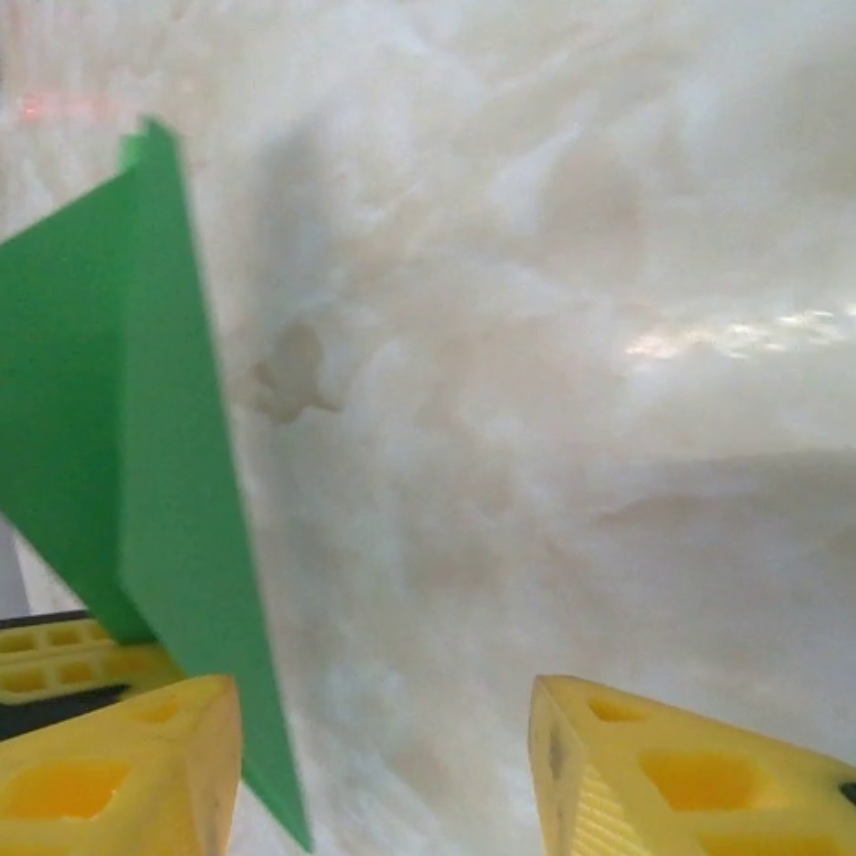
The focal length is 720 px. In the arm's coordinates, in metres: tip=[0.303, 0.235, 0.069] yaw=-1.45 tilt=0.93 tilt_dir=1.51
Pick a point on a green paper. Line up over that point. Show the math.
Green paper: pixel (85, 293)
Going straight down, the gripper lands at: (645, 577)
Gap right in the picture ≈ -0.105 m
Gap up in the picture ≈ 0.045 m
Picture right, in the arm's axes = (cos(yaw), sin(yaw)) = (cos(-1.45), sin(-1.45)) = (0.121, -0.993)
Picture up, in the arm's axes = (-sin(yaw), cos(yaw)) = (0.993, 0.121)
Move = gap right · picture right + gap up · picture up = -0.105 · (0.121, -0.993) + 0.045 · (0.993, 0.121) = (0.032, 0.110) m
Goal = tip + move = (0.303, 0.235) + (0.032, 0.110) = (0.335, 0.345) m
Length of the move = √(0.032² + 0.110²) = 0.115 m
Lined up before moving (within 0.02 m)? 0.115 ≥ 0.02, so no
